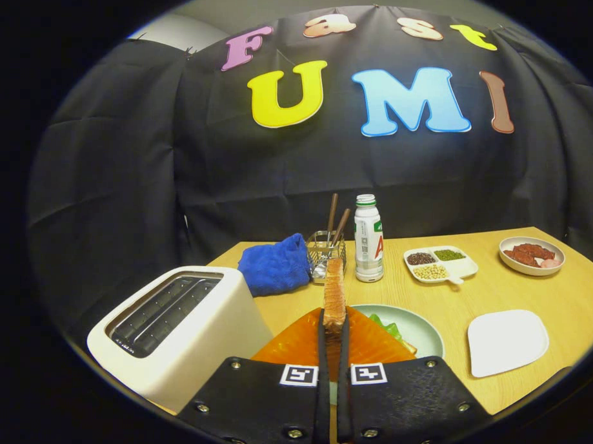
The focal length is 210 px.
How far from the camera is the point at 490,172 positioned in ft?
1.477

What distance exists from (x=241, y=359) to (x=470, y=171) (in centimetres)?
73.9

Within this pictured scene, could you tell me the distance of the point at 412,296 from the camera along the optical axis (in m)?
0.335

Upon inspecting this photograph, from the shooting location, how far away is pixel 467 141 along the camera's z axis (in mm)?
450

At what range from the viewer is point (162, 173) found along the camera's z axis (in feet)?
2.658

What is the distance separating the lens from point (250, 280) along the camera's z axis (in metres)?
0.431

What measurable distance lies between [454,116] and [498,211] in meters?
0.408

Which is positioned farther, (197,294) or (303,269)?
(303,269)

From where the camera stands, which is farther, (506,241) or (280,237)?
(280,237)

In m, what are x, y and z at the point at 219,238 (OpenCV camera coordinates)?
(-0.341, 0.078, 0.887)

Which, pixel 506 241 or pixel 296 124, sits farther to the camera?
pixel 296 124

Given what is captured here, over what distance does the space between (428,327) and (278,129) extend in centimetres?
74.4

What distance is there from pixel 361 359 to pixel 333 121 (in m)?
0.688

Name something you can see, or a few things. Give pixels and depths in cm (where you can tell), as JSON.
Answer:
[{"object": "wooden bench", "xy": [562, 295]}, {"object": "pale green round plate", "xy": [416, 326], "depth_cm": 24.0}, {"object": "toasted bread slice", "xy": [335, 295], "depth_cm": 13.6}]

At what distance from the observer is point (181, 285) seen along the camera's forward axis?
0.212 metres

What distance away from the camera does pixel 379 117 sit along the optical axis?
1.762ft

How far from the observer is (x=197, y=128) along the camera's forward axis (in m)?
0.764

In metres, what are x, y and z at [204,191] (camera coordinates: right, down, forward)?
(-0.397, -0.150, 0.839)
